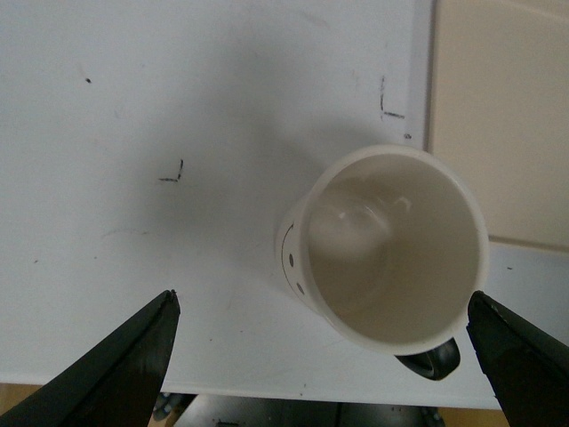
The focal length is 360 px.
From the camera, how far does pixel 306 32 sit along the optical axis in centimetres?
26.3

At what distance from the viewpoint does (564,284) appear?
0.275m

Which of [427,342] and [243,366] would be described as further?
[243,366]

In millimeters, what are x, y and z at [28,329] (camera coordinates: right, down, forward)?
(-146, 63, 201)

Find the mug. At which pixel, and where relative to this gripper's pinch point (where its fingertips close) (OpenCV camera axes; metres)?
[391, 249], offset (0.065, 0.000, 0.143)

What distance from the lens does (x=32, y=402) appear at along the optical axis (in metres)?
0.061

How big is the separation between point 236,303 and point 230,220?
2.11 inches

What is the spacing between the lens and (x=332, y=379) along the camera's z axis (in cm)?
23.0

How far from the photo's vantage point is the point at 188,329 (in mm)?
217

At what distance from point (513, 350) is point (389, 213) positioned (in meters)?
0.160

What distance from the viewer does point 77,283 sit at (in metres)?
0.209

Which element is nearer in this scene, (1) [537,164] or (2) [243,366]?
(2) [243,366]

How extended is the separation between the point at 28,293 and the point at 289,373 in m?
0.163

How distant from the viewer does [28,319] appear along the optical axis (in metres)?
0.202

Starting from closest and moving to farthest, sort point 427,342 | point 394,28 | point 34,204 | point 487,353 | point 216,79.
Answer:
point 487,353 → point 427,342 → point 34,204 → point 216,79 → point 394,28

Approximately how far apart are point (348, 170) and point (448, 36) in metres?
0.193

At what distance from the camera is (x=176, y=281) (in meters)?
0.220

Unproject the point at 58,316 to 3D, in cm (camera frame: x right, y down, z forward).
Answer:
(-13.2, 5.7, 20.5)
